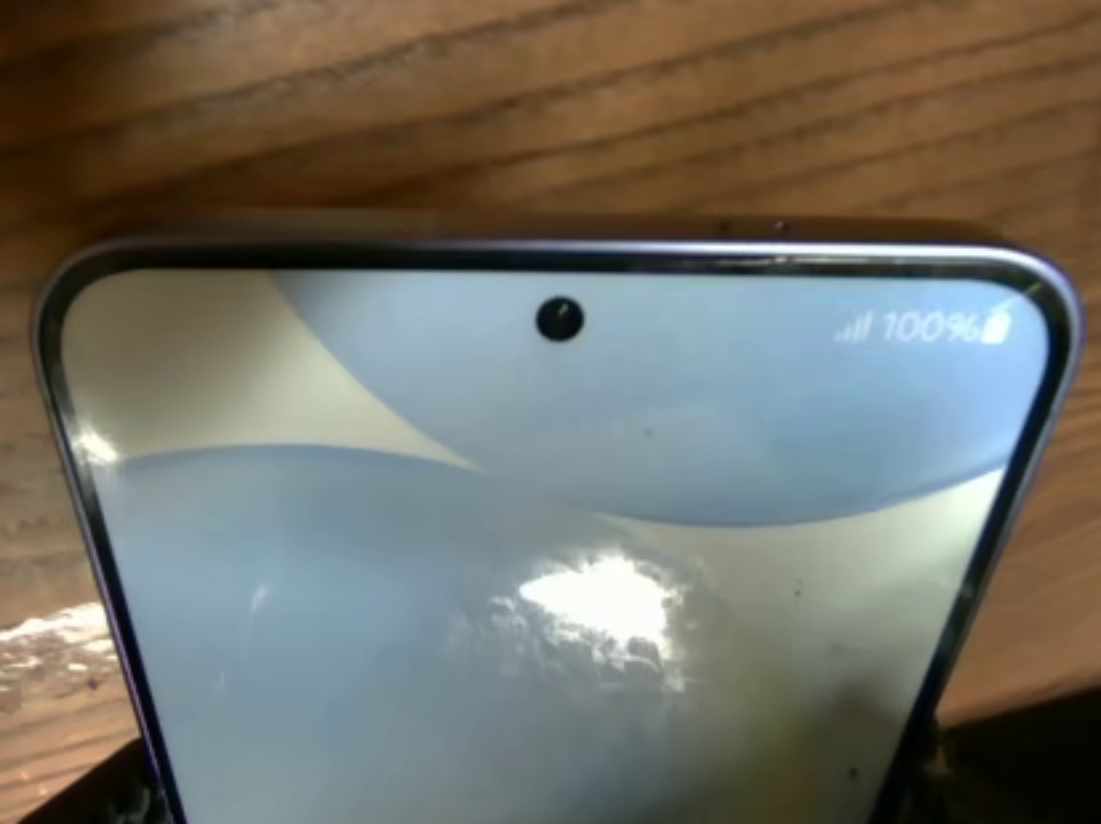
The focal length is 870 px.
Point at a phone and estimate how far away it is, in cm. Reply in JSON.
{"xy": [553, 484], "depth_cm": 6.7}
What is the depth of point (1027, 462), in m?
0.067
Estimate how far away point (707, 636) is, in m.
0.074
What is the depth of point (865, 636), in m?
0.074
